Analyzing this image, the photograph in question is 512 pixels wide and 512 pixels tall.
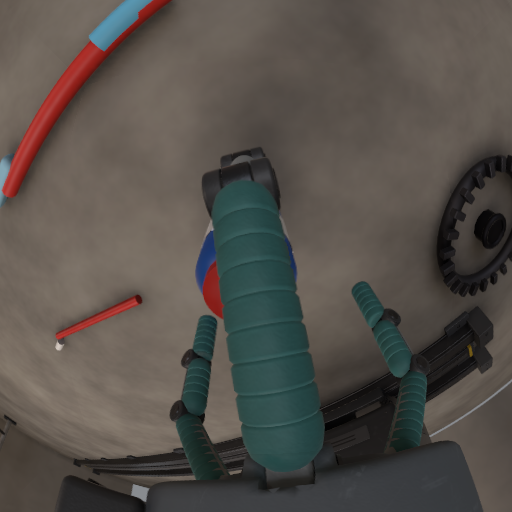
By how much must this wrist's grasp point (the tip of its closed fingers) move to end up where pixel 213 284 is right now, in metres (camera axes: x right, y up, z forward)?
(-0.038, -0.008, -0.032)

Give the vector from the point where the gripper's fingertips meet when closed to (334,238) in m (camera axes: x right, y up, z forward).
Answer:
(0.078, 0.029, 0.107)

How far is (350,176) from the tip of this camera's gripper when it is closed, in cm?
14.5

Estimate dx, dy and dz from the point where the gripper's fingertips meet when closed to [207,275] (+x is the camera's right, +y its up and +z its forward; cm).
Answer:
(-4.1, -0.2, -3.2)

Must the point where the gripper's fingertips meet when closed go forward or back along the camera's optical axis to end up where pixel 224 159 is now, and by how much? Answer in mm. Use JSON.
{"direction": "back", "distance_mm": 79}

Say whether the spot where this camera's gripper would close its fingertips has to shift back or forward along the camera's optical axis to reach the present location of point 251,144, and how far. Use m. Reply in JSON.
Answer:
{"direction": "forward", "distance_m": 0.052}

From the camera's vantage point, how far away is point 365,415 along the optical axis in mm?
386

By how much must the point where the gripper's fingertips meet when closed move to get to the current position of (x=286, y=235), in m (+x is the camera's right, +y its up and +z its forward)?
(0.009, 0.023, 0.002)

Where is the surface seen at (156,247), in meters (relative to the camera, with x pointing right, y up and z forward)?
(-0.117, 0.010, 0.282)

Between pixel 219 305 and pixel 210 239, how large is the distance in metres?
0.042

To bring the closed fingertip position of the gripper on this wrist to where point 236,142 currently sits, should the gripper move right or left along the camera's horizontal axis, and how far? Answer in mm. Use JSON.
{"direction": "left", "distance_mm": 32}

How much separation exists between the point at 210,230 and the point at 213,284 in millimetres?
46

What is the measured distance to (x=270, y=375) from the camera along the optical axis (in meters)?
0.038

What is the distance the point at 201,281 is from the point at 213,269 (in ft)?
0.074

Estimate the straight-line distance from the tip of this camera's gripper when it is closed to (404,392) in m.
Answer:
0.115

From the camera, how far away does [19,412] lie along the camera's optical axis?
0.771 metres

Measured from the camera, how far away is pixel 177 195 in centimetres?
25.1

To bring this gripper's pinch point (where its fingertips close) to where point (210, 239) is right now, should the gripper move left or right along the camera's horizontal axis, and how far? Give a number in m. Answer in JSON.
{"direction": "left", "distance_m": 0.042}

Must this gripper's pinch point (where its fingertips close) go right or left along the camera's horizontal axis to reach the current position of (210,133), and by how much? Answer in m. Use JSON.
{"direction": "left", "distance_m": 0.057}

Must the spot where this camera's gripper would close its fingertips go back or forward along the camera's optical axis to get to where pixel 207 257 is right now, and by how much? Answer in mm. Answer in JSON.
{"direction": "back", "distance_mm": 23}
